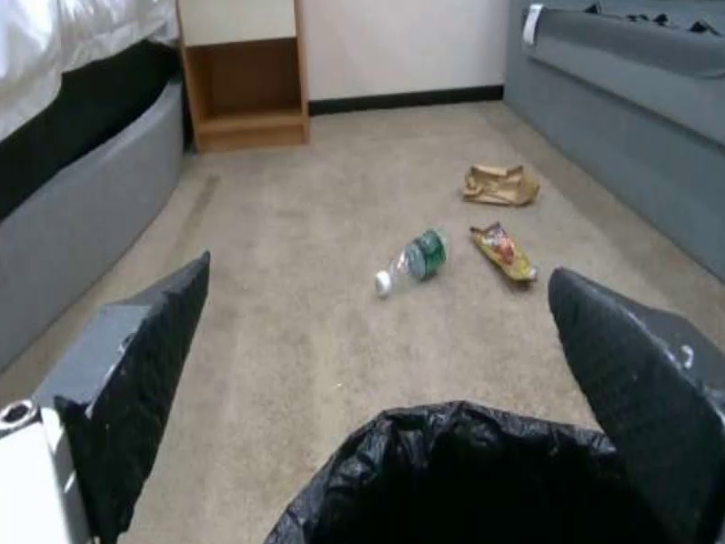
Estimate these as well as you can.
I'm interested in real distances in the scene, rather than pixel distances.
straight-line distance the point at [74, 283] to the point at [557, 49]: 136.4 centimetres
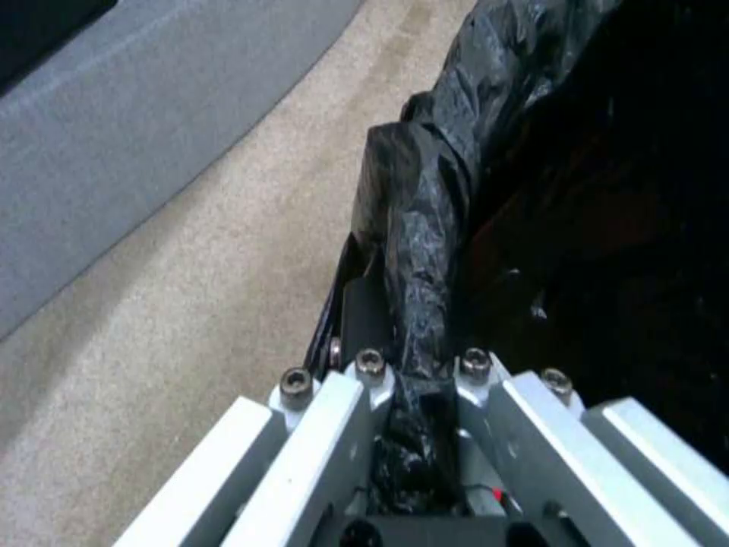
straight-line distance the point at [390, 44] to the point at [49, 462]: 67.1 centimetres
